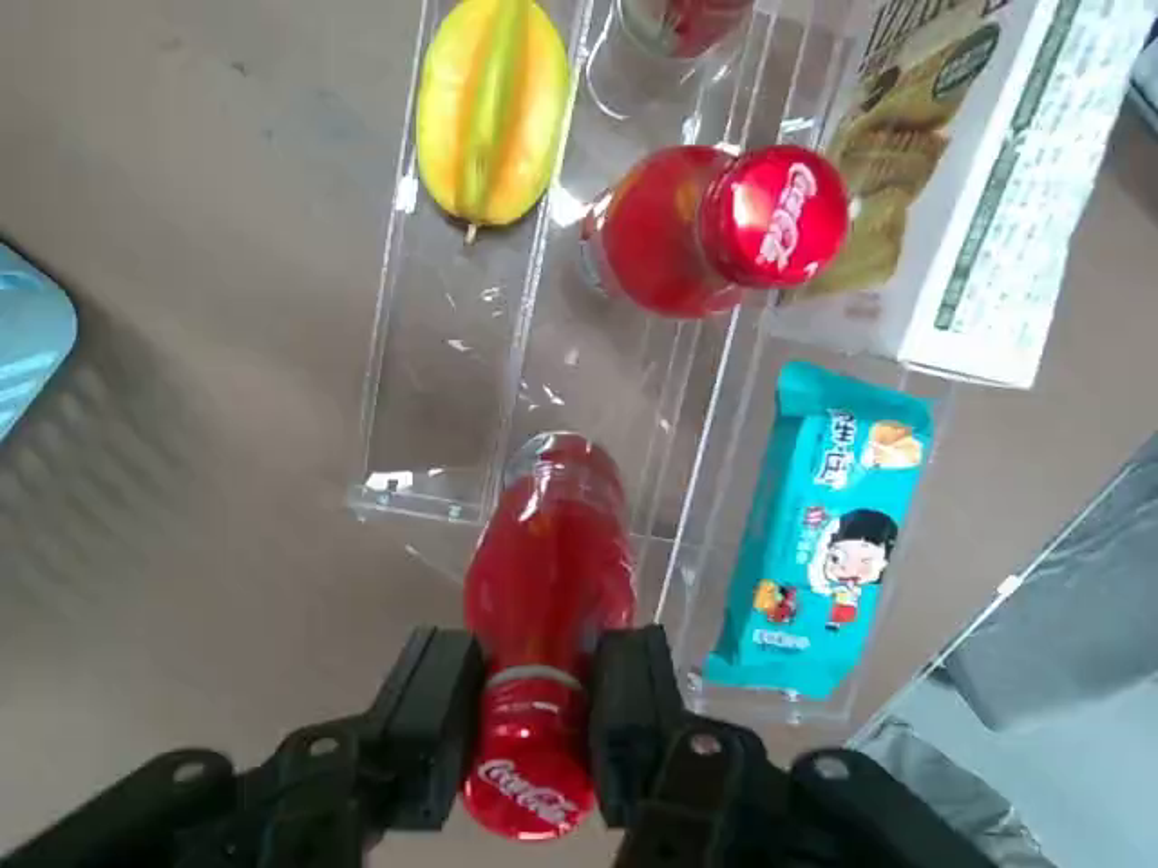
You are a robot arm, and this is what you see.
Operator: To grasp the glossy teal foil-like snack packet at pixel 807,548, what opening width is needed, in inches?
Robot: approximately 2.0 inches
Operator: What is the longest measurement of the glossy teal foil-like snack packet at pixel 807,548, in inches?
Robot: approximately 4.6 inches
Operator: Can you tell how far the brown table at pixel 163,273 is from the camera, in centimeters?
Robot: approximately 36.9 centimeters
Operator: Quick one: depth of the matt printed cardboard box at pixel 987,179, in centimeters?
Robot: approximately 15.2 centimeters
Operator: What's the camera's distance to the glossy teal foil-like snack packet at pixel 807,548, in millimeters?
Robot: approximately 237 millimeters
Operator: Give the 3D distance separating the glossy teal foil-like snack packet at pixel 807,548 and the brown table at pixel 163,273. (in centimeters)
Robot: approximately 35.1 centimeters
